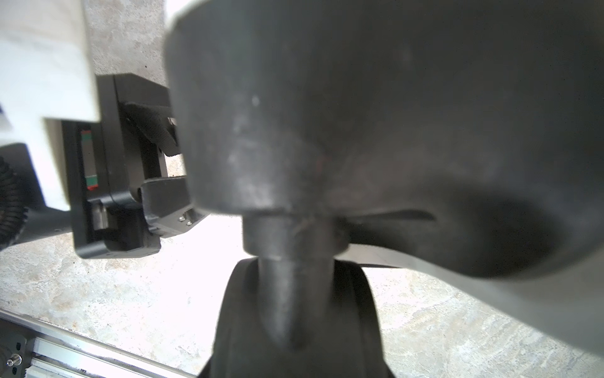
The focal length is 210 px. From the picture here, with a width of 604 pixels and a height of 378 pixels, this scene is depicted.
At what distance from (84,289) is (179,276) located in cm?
13.7

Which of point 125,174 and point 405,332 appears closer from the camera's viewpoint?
point 125,174

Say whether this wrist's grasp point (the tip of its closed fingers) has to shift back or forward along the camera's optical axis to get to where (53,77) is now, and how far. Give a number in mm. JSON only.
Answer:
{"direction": "back", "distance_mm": 39}

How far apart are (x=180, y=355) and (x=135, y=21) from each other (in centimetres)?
39.6

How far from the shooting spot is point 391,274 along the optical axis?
26.1cm

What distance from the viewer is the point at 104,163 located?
105 mm

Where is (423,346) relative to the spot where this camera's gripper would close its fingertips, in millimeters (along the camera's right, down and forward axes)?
(170, 119, 174)

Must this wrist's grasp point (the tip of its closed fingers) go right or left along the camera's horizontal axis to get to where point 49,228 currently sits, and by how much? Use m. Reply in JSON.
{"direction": "left", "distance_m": 0.119}

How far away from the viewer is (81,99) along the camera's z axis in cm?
6.1

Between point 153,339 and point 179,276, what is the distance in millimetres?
95

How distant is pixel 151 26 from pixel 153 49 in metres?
0.023

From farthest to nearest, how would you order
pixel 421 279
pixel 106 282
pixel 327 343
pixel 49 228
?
pixel 106 282
pixel 421 279
pixel 49 228
pixel 327 343

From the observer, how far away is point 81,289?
287mm

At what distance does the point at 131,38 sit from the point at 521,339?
0.582 meters

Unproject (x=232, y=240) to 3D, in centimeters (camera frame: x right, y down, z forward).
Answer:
(-7.3, 4.4, 26.8)

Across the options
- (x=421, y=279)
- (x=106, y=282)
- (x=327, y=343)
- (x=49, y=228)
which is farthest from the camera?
(x=106, y=282)

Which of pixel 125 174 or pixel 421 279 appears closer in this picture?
pixel 125 174

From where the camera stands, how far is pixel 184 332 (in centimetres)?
28.5

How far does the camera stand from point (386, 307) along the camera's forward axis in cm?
26.6

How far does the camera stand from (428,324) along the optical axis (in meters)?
0.265

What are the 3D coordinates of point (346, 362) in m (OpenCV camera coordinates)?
(0.013, 0.034, 0.049)

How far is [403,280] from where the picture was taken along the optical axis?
0.261m

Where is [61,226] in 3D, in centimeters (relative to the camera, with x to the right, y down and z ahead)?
(-11.5, 1.0, 10.6)

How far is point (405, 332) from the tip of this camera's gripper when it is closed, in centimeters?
24.9

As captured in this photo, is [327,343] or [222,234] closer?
[327,343]

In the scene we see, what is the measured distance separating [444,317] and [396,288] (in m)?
0.069

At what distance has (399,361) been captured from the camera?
272mm
